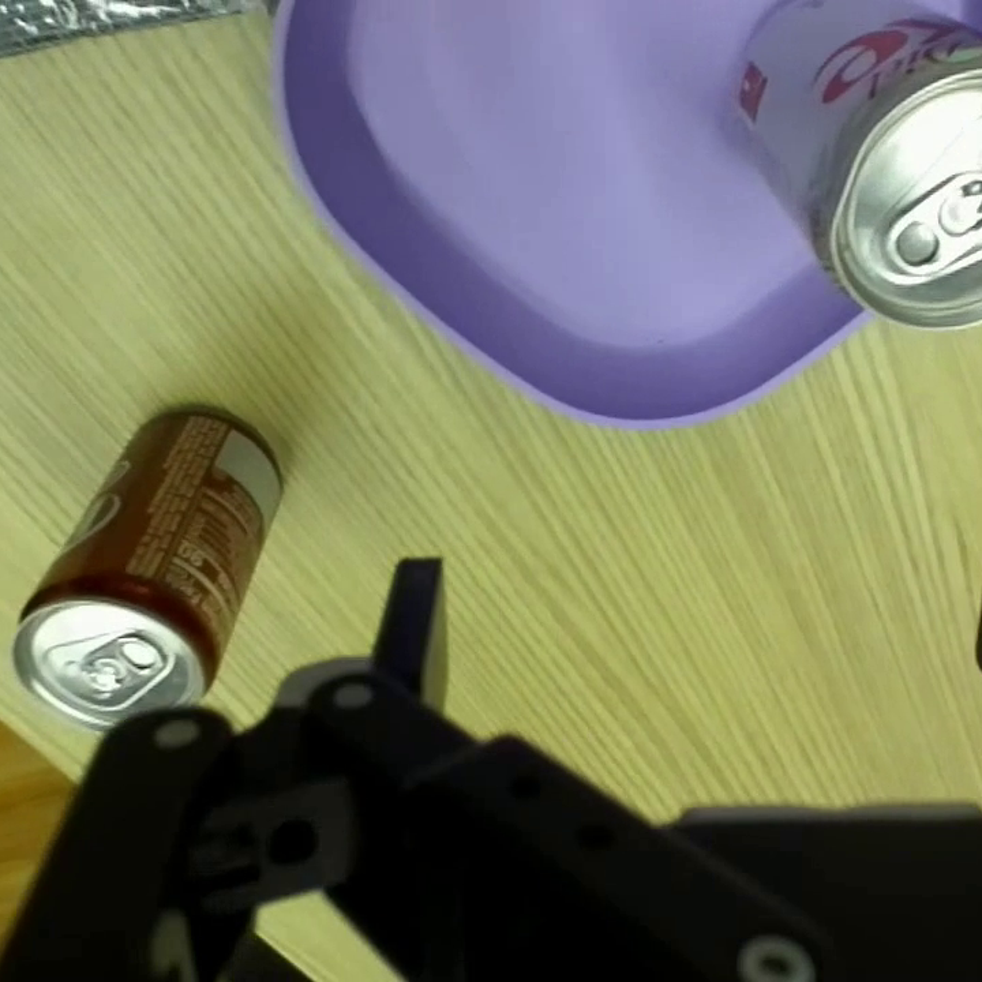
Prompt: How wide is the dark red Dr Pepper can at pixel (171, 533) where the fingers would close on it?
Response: 5.5 cm

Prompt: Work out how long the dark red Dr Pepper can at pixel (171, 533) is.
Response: 11.2 cm

